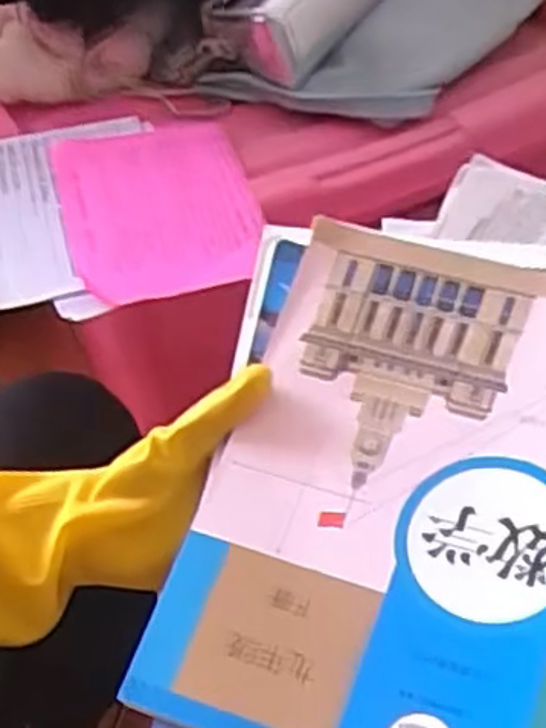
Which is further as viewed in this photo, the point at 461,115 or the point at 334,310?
the point at 461,115

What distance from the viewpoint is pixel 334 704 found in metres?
0.367

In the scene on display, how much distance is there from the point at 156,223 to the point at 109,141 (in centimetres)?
11.3

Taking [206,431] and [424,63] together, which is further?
[424,63]

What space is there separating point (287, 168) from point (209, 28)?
5.98 inches

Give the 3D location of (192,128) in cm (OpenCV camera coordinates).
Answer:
(-6.3, -17.6, 75.2)

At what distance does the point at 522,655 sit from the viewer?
36.6 centimetres

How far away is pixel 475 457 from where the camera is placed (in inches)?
16.42

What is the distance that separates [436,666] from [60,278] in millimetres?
378

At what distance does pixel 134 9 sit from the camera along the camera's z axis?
82.6 cm

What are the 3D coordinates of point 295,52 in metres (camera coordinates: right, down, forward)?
(0.017, -0.239, 0.781)

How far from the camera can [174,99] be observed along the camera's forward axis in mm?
803

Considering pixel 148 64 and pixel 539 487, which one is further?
pixel 148 64

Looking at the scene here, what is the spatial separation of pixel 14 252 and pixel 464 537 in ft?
1.282

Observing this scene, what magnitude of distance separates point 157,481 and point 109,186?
320 millimetres

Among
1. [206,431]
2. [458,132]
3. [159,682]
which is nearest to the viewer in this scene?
[159,682]

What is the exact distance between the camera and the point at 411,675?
0.368 m

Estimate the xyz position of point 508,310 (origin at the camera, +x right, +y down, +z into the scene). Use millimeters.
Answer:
(112, -23, 452)

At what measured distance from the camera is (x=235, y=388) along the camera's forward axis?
1.427 feet

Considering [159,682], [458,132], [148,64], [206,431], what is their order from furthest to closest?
[148,64]
[458,132]
[206,431]
[159,682]

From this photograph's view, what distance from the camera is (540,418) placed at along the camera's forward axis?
0.419 meters

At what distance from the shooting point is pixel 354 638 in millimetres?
381

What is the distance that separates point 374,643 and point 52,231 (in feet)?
1.353
